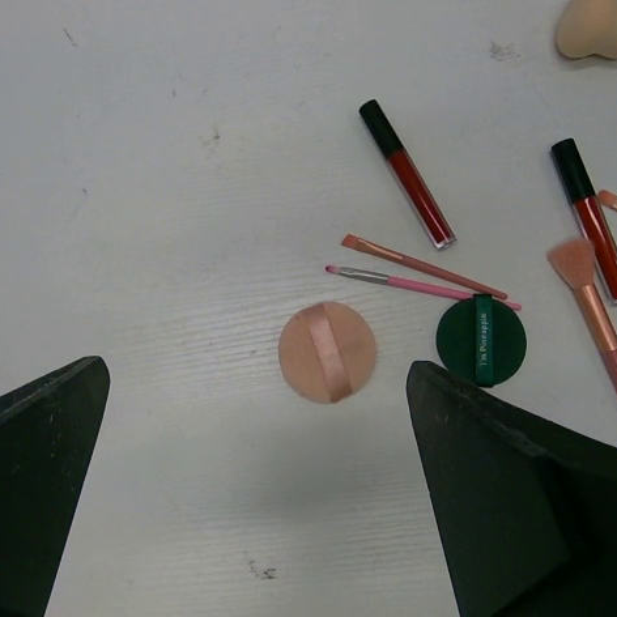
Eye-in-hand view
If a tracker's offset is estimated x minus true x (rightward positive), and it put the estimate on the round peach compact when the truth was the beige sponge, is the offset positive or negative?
Negative
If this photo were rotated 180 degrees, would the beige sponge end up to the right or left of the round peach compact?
Left
